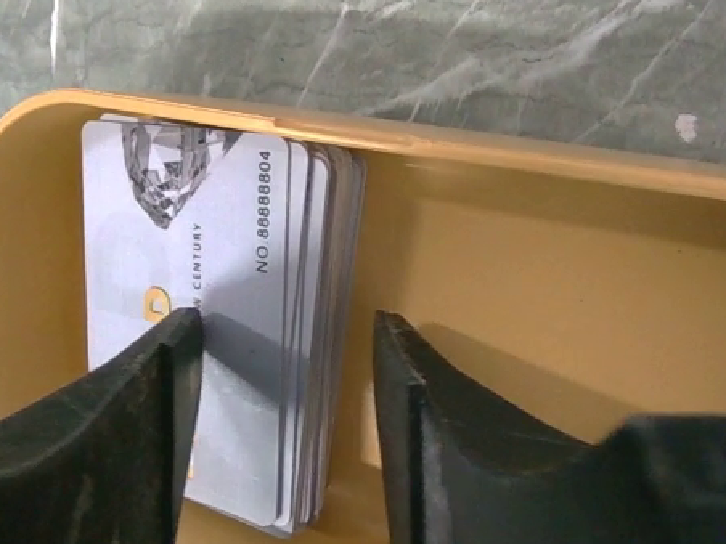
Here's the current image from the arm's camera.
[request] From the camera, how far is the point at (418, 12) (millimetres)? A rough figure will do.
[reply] 147 millimetres
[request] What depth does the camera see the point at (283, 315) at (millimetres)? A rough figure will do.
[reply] 142 millimetres
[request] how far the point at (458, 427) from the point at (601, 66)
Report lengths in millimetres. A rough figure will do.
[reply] 86 millimetres
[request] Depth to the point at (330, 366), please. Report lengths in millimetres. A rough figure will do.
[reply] 154 millimetres
